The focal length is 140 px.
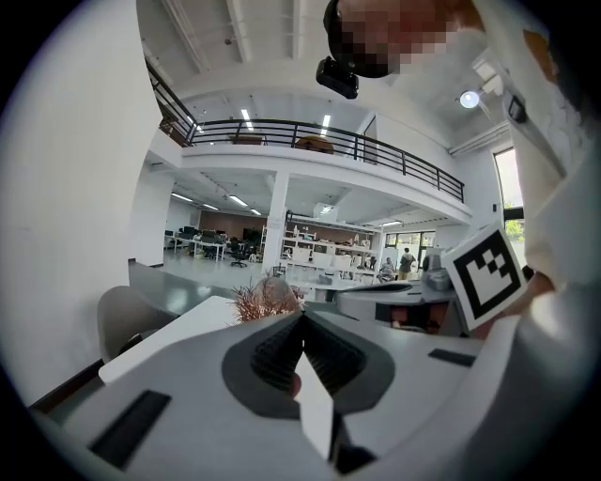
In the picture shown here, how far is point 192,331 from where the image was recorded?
1.312ft

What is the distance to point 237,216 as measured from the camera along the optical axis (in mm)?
6376

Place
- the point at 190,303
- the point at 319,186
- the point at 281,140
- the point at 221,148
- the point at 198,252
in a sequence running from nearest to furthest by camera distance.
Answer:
1. the point at 190,303
2. the point at 221,148
3. the point at 281,140
4. the point at 319,186
5. the point at 198,252

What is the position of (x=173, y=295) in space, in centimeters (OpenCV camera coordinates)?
(-232.7, 99.0, 199.3)

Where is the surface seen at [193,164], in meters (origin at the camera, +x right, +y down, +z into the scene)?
(-2.358, -1.707, 2.487)

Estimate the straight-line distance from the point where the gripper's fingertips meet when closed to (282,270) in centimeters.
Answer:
246.8

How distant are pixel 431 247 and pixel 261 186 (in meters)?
5.933

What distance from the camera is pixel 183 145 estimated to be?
8.242 ft

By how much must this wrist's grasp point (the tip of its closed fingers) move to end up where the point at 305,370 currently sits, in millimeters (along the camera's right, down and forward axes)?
(9, 349, 241)

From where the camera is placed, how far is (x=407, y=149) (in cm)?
284.3

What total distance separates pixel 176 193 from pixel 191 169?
3.414m

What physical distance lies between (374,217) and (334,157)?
3.335m

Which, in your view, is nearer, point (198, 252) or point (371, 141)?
point (371, 141)

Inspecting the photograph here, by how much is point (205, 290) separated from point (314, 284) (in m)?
2.292

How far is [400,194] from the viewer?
99.11 inches

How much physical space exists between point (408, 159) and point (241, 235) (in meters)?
6.815

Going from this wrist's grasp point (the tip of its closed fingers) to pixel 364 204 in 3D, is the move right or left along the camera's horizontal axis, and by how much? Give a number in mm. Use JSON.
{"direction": "right", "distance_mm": 1974}

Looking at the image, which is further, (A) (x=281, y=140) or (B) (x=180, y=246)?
(B) (x=180, y=246)

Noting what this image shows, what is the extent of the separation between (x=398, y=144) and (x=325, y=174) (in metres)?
2.524

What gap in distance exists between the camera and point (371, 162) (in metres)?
2.807

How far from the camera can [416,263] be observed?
4.527 m

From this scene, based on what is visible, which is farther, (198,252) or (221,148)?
(198,252)

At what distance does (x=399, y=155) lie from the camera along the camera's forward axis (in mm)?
2765

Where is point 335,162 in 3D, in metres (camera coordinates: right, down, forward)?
(0.661, -1.484, 2.399)

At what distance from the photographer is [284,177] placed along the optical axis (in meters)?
2.479

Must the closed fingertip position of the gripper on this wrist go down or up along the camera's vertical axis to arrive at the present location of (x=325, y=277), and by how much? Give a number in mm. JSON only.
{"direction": "down", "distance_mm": 671}

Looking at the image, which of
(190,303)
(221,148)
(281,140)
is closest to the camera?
(190,303)
